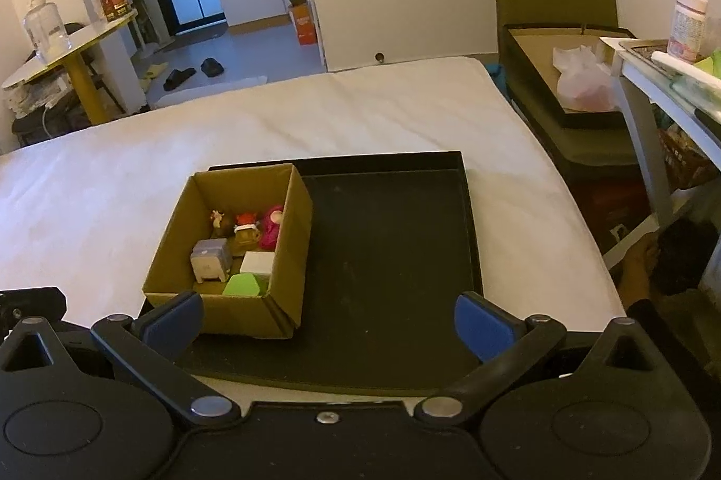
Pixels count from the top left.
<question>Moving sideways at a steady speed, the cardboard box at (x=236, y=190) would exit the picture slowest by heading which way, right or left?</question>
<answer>Right</answer>
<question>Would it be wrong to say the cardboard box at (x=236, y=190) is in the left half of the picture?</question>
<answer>No</answer>
